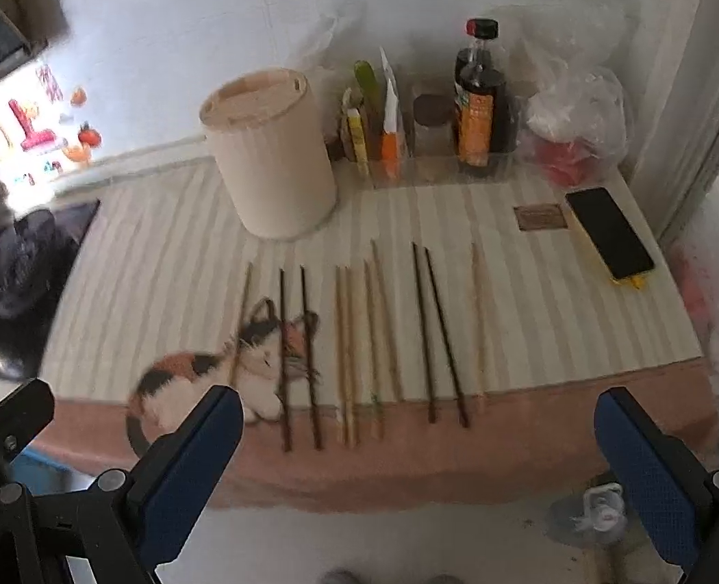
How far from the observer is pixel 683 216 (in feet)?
2.13

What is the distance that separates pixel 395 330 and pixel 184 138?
0.55 meters

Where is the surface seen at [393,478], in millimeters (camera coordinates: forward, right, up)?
(445, 33, -212)

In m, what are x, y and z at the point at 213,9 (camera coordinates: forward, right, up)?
(0.500, -0.235, 0.410)

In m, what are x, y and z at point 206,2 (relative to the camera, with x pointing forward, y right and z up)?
(0.488, -0.246, 0.417)

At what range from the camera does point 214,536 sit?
1.14 m

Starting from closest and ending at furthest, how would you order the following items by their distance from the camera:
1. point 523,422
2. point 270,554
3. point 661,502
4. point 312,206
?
point 661,502, point 523,422, point 312,206, point 270,554

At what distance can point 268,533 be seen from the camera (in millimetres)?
1136

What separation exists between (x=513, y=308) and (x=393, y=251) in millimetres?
184

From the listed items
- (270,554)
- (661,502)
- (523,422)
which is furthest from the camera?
(270,554)

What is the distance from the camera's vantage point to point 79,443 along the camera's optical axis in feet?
1.65

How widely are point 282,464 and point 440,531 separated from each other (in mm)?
855

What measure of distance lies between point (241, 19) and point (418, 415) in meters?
0.60

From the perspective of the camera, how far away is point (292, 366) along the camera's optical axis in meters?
0.52

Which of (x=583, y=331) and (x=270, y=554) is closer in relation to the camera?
(x=583, y=331)

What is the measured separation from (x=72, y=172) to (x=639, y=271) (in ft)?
3.70

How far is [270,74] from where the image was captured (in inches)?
21.92

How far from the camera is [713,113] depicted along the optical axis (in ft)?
1.54

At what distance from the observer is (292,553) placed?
43.18 inches

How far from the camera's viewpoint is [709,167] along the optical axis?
542 millimetres

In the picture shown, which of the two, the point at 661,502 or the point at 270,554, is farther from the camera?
the point at 270,554

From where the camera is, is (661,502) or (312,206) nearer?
(661,502)

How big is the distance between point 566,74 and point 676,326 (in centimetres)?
39.5
